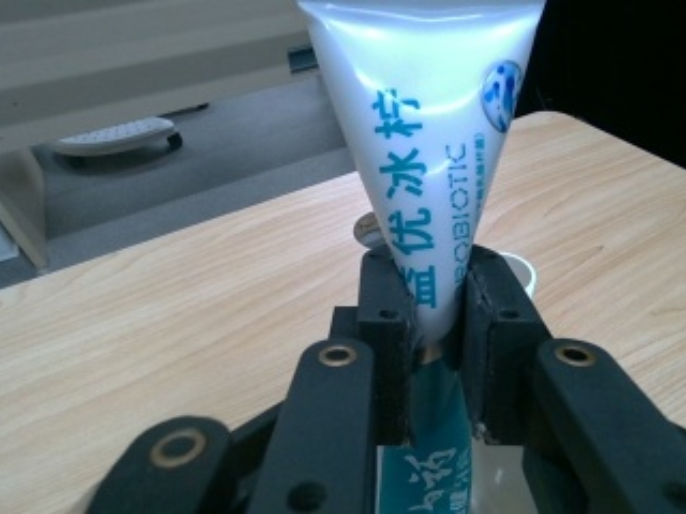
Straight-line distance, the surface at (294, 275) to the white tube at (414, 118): 0.24 m.
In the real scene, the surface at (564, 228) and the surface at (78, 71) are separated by 1.19 m, point to point.
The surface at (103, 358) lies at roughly 0.28 m from the camera.
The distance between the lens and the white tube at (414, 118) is 0.08 m.
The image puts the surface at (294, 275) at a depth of 0.31 m.
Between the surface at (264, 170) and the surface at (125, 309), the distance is 1.40 m.
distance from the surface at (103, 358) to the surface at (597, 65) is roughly 1.51 m
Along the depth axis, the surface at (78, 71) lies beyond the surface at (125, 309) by 0.83 m.
